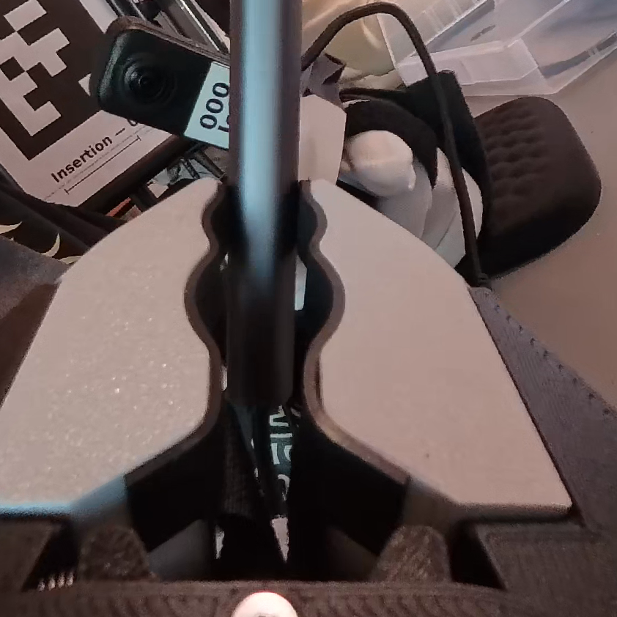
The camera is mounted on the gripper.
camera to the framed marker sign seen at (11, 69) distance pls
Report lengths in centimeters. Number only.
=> 56.2
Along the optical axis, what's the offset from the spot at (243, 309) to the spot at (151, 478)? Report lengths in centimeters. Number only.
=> -5.7
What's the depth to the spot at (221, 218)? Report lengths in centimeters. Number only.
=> 11.7
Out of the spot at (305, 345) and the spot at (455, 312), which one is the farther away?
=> spot at (305, 345)
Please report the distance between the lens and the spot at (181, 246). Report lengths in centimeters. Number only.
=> 10.1
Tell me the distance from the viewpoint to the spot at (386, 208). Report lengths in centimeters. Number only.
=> 20.5
